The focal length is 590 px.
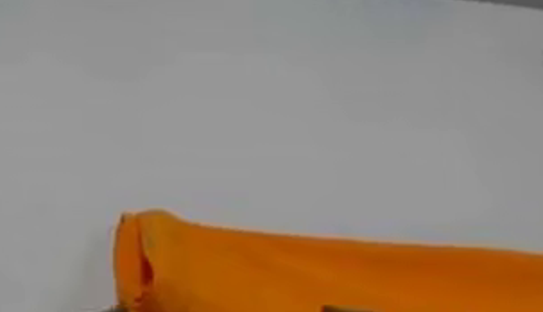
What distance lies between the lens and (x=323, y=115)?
1.457ft

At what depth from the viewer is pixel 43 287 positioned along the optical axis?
260 millimetres

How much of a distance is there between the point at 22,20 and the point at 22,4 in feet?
0.098

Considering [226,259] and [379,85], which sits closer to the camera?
[226,259]

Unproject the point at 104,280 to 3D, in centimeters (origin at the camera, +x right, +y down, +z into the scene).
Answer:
(-8.0, 5.9, 27.2)

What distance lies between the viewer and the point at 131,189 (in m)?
0.329

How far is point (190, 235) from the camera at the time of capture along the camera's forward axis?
0.948ft

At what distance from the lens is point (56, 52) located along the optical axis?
0.427 meters

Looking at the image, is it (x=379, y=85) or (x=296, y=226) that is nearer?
(x=296, y=226)

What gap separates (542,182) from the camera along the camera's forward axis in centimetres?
44.3

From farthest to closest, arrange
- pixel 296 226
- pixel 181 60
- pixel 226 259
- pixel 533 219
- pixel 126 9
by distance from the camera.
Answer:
pixel 126 9, pixel 181 60, pixel 533 219, pixel 296 226, pixel 226 259

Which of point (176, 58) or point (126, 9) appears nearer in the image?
point (176, 58)

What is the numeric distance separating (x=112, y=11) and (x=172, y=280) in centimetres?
30.8

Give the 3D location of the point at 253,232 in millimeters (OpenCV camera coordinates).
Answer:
(-10, 39, 304)

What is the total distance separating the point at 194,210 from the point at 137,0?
0.277 meters

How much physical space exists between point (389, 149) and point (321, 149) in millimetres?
53

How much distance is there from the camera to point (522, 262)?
333 mm

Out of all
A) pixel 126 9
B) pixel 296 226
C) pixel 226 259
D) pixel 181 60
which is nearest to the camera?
pixel 226 259

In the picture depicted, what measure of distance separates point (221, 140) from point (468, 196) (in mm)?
166

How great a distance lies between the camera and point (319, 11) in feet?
1.990

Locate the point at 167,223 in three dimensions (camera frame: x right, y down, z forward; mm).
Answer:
(-52, 34, 290)

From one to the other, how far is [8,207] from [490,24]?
0.568 metres

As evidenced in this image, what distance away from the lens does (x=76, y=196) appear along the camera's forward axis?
312 mm
